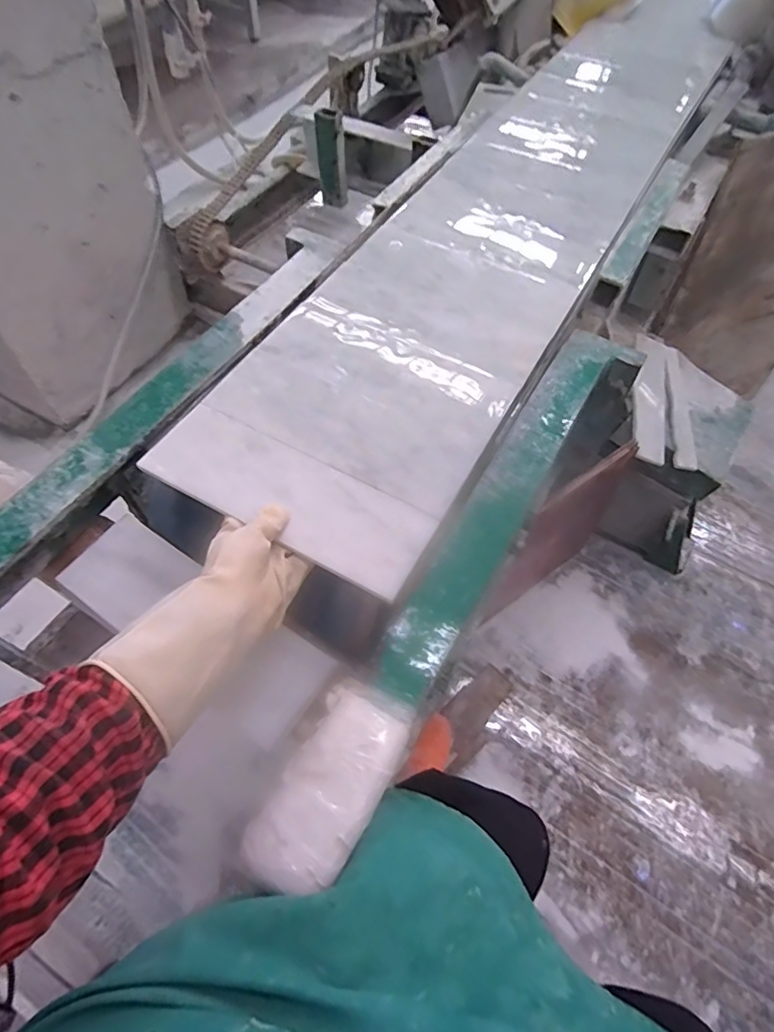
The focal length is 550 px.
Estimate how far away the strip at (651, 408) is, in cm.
112.3
